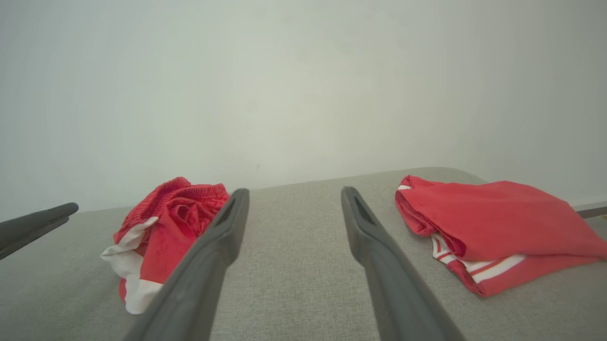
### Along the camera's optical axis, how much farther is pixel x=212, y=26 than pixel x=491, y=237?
~27.1 centimeters

